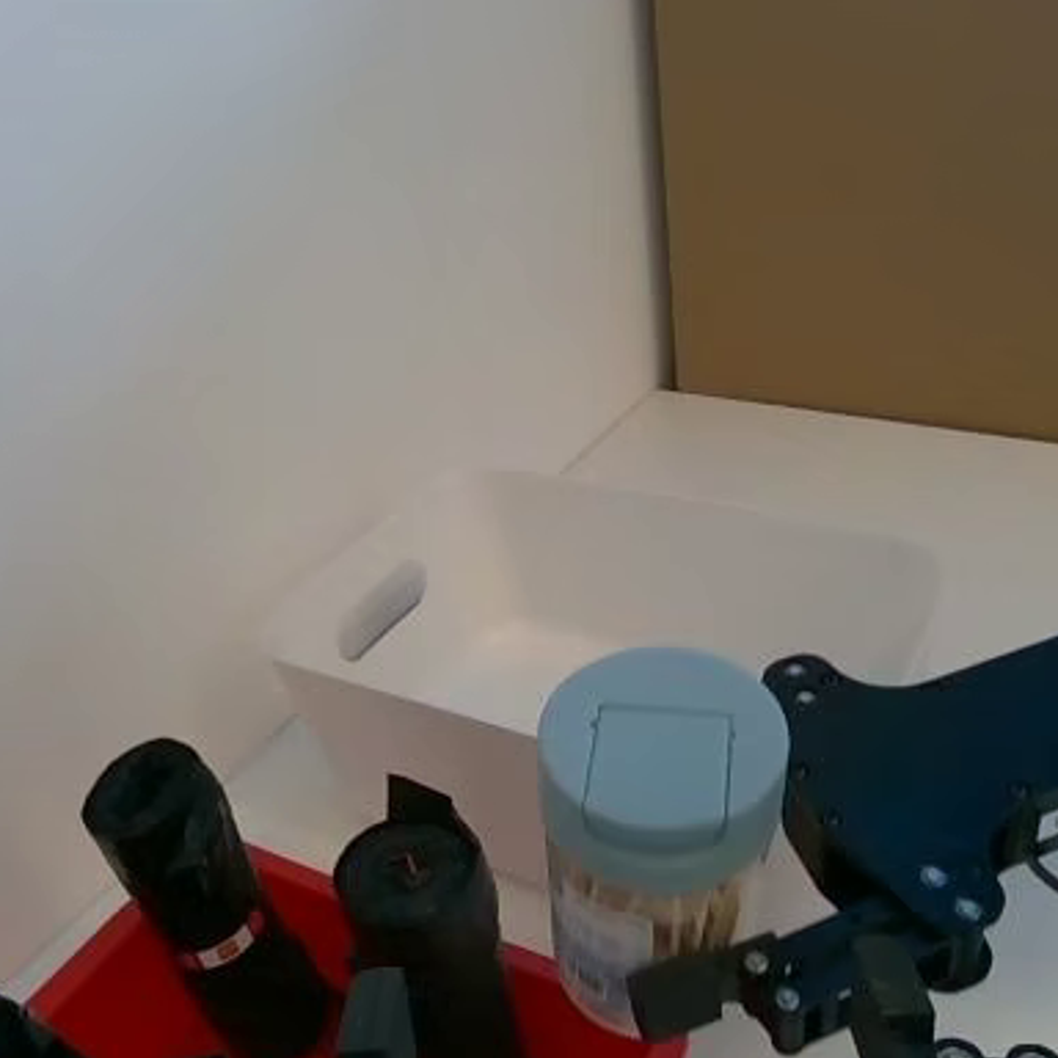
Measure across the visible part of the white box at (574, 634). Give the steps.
Physical span ≈ 25.8 cm
Opposite edges: (337, 767), (782, 518)
Span in the image = sqrt((782 - 337)^2 + (767 - 518)^2) = 510 px
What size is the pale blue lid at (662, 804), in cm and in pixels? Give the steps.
Physical span ≈ 5.1 cm
Opposite edges: (662, 648), (662, 894)
Span in the image = 894 - 648 = 246 px
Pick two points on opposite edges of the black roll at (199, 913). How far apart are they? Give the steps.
Physical span ≈ 3.8 cm
Opposite edges: (165, 935), (258, 876)
Span in the image = sqrt((258 - 165)^2 + (935 - 876)^2) = 110 px
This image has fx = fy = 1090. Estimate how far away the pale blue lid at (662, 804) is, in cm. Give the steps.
Distance = focal length * physical span / span in the image = 1090 * 5.1 / 246 = 22.6 cm
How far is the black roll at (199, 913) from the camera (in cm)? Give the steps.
Distance = focal length * physical span / span in the image = 1090 * 3.8 / 110 = 37.7 cm
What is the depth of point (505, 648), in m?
0.69
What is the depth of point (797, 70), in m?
0.78
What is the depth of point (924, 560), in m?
0.53
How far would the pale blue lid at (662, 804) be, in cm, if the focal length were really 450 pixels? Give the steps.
Distance = focal length * physical span / span in the image = 450 * 5.1 / 246 = 9.3 cm
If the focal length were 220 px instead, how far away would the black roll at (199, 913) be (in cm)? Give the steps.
Distance = focal length * physical span / span in the image = 220 * 3.8 / 110 = 7.6 cm
